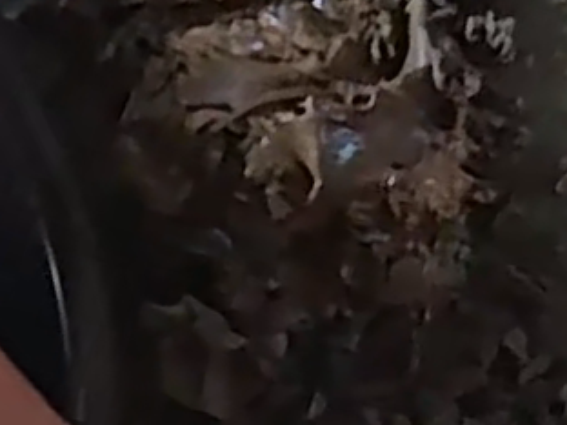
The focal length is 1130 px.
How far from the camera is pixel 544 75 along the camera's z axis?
15.77 inches

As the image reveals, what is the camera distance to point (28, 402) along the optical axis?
0.911ft

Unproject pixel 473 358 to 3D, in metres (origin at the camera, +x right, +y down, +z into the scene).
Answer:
(0.067, 0.052, 0.394)

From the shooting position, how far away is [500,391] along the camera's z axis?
38.9cm

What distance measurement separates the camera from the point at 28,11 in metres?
0.412

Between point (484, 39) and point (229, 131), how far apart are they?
9.9 centimetres

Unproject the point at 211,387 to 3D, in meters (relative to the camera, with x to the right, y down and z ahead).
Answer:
(-0.023, 0.059, 0.386)

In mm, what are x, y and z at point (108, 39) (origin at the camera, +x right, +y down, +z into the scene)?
(-60, -60, 412)

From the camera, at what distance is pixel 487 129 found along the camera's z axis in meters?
0.396

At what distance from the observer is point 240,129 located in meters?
0.361

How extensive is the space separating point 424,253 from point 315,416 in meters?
0.072

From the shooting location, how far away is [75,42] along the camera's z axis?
0.411 m

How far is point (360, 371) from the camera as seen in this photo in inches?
15.85

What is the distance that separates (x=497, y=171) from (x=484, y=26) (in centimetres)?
5.1

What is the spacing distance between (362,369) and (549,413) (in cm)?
6.8

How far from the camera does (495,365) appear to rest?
390mm

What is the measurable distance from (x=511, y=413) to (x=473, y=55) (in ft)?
0.416

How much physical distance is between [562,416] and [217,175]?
146 mm
